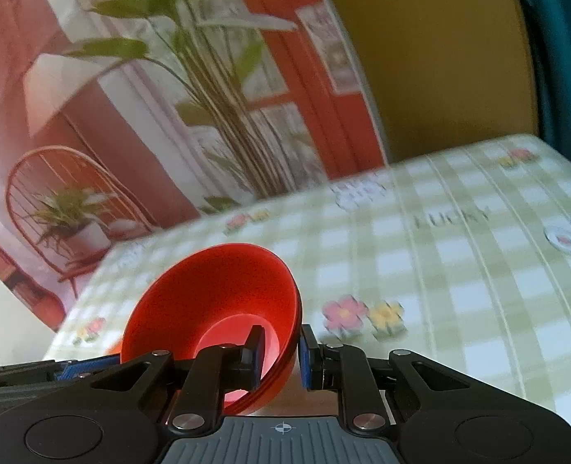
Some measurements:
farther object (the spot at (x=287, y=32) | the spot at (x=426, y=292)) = spot at (x=287, y=32)
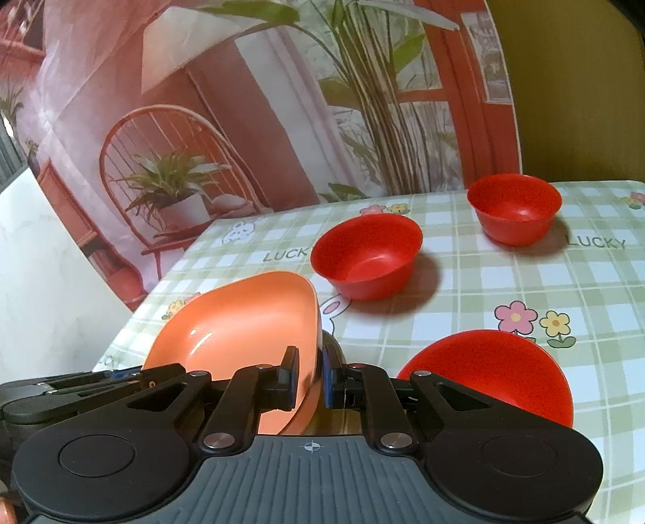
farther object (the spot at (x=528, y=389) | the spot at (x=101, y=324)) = spot at (x=101, y=324)
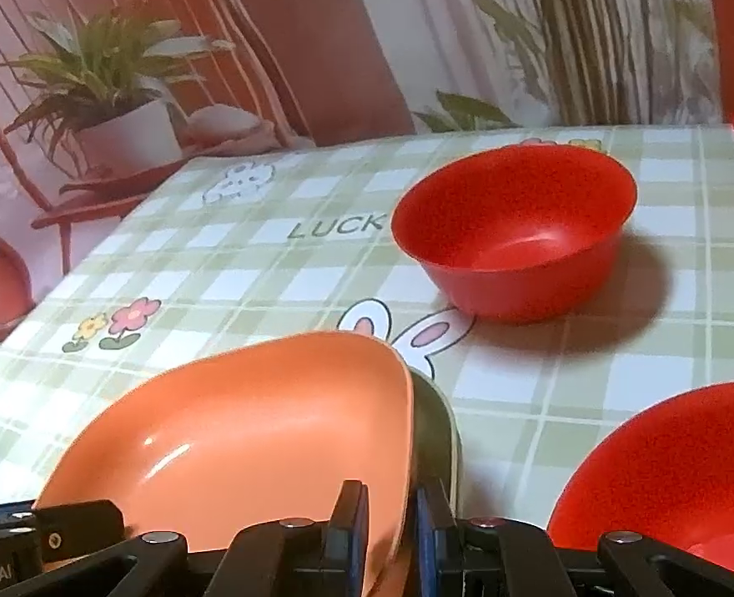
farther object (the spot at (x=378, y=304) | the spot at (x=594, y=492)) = spot at (x=378, y=304)
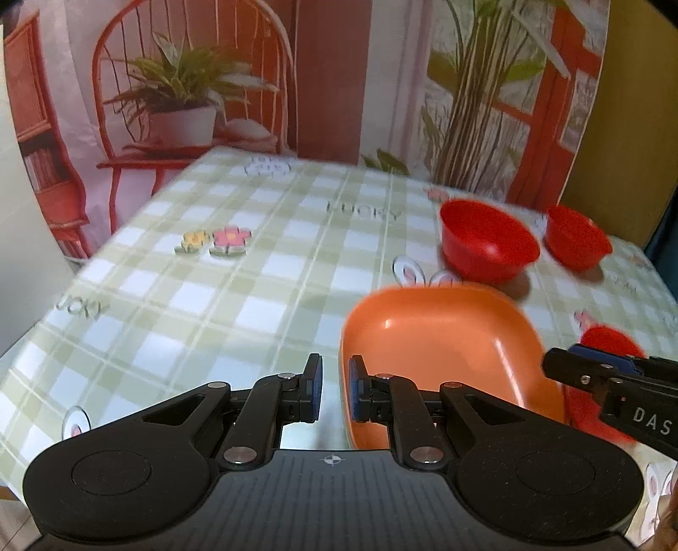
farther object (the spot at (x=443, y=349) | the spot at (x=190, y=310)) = spot at (x=190, y=310)
